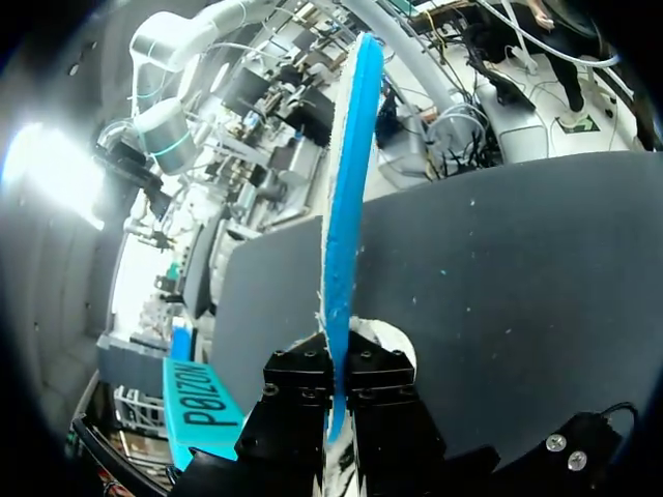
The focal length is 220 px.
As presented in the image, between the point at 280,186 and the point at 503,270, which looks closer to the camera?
the point at 503,270

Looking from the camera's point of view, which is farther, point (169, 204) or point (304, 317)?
point (304, 317)

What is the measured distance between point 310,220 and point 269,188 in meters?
2.035

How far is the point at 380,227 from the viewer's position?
235 mm

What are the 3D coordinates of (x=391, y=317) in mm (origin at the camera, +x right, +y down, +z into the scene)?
(49, 57, 190)

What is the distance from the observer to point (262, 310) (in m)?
0.369

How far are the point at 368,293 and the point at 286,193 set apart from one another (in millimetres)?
2129

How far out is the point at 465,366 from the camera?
5.02 inches

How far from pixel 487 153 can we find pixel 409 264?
3.028 ft

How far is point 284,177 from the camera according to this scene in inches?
73.81

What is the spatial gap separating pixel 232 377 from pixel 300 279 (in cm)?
31.3

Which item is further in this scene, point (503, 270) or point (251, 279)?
point (251, 279)

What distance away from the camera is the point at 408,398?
0.065m

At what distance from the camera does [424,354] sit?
155mm

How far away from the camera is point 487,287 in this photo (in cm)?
13.7

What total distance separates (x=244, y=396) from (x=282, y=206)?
1980mm

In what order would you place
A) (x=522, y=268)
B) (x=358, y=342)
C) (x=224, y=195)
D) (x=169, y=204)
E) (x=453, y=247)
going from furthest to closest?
(x=224, y=195)
(x=169, y=204)
(x=453, y=247)
(x=522, y=268)
(x=358, y=342)

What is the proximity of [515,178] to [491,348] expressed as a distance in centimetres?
14.3

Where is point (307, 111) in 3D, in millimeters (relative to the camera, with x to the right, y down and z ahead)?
(-274, -1289, 1652)

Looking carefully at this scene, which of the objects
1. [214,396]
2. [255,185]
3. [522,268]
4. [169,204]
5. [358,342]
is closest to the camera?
[358,342]

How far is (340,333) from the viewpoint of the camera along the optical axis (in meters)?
0.081

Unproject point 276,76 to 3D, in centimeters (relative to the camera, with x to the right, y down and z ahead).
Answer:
(-103.3, -299.6, 265.2)

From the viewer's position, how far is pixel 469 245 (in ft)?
0.515
